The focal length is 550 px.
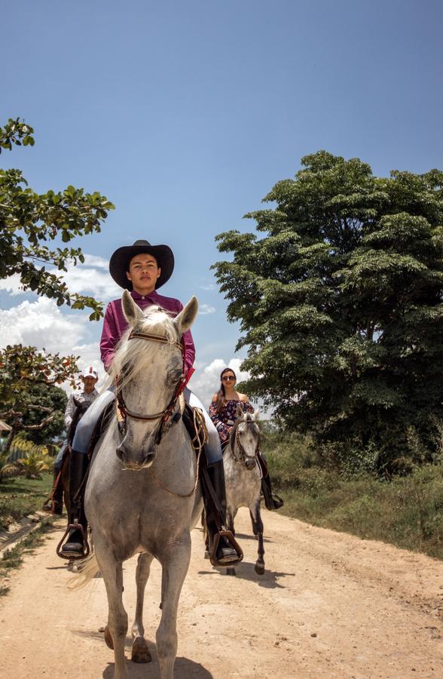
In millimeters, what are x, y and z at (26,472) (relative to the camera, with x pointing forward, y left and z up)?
(25531, 8990, -6139)

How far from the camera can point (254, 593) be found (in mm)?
7422

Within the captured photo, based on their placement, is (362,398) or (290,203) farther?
(290,203)

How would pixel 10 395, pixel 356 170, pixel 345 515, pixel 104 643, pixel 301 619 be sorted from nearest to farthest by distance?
pixel 104 643 < pixel 301 619 < pixel 10 395 < pixel 345 515 < pixel 356 170

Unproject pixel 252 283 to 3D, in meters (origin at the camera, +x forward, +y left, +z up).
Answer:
(22.56, -1.28, 2.29)

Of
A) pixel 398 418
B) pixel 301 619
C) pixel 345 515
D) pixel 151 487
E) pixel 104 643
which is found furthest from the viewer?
pixel 398 418

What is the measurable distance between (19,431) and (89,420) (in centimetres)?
2977

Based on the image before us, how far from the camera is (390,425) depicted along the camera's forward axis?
63.7ft

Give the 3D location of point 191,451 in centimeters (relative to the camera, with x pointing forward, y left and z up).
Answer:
(423, 23, -86)

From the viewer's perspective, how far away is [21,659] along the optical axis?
4.79 m

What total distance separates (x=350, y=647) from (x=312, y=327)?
15455 mm

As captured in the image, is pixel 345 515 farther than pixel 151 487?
Yes

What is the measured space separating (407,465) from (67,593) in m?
12.8

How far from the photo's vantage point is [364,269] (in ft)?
63.6

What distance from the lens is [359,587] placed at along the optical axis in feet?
26.3

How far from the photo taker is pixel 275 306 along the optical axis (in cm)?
2180

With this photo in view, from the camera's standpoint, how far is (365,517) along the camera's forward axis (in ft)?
42.4

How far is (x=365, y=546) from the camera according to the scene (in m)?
11.1

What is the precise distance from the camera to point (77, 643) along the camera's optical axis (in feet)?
17.2

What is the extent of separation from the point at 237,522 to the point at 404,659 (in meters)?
10.1

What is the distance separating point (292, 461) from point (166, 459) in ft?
58.3

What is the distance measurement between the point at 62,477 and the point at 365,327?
17.2 meters

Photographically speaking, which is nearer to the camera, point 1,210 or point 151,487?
point 151,487
